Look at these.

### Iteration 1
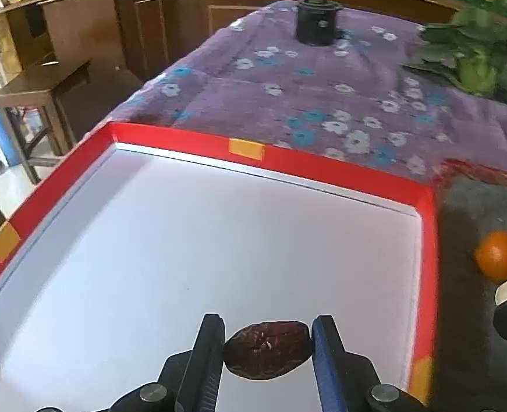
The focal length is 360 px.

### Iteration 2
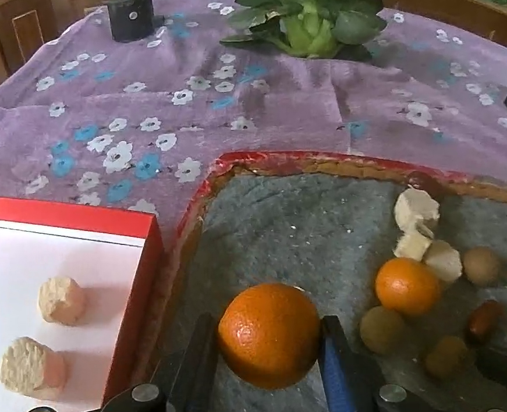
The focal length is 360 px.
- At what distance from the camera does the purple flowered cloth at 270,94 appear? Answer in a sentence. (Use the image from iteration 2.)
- The purple flowered cloth at 270,94 appears at a camera distance of 31 cm.
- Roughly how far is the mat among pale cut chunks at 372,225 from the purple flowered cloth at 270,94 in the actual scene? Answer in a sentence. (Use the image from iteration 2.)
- Measured in 3D, the distance from the mat among pale cut chunks at 372,225 to the purple flowered cloth at 270,94 is 17 cm.

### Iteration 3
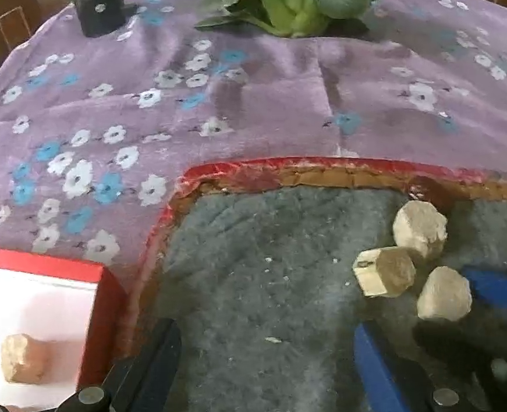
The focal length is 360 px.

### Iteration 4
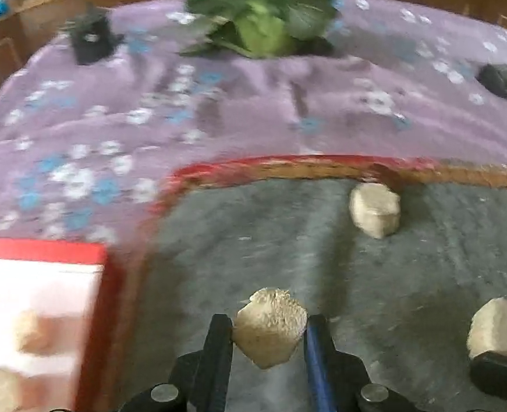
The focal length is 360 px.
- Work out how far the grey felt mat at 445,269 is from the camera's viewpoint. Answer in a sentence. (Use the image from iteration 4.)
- From the lens, the grey felt mat at 445,269 is about 18 cm away.
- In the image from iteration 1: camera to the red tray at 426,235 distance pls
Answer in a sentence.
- The red tray at 426,235 appears at a camera distance of 20 cm.
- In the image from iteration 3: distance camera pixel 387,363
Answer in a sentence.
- Pixel 387,363 lies at roughly 9 cm from the camera.
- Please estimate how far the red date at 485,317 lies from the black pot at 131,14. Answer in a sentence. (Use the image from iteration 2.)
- A straight line from the red date at 485,317 to the black pot at 131,14 would be 47 cm long.
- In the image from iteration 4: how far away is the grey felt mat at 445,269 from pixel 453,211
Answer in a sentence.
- Between pixel 453,211 and the grey felt mat at 445,269, the distance is 5 cm.
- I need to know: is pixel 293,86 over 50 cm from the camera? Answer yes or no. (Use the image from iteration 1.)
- no
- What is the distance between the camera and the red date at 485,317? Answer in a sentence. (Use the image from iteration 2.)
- The depth of the red date at 485,317 is 16 cm.
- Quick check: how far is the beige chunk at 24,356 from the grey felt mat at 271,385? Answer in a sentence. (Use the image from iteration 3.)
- A straight line from the beige chunk at 24,356 to the grey felt mat at 271,385 would be 12 cm long.
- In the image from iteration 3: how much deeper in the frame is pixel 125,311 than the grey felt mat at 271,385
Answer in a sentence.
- Subtracting the depth of the grey felt mat at 271,385 from that of pixel 125,311 gives 2 cm.
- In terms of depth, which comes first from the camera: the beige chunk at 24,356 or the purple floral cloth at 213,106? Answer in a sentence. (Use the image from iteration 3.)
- Between the beige chunk at 24,356 and the purple floral cloth at 213,106, the one that comes first in depth is the beige chunk.
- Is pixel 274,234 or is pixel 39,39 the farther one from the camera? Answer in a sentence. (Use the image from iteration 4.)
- Between pixel 274,234 and pixel 39,39, the one lying at greater depth is pixel 39,39.
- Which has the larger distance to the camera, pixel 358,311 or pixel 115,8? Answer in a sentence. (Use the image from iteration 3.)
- Between pixel 358,311 and pixel 115,8, the object deeper in the scene is pixel 115,8.
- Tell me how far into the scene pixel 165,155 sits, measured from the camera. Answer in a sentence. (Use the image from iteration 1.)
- Pixel 165,155 sits 28 cm from the camera.
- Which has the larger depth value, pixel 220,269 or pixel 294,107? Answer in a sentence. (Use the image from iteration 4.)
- Between pixel 220,269 and pixel 294,107, the more distant from the lens is pixel 294,107.
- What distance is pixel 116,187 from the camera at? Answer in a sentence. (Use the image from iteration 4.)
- The picture puts pixel 116,187 at a depth of 25 cm.
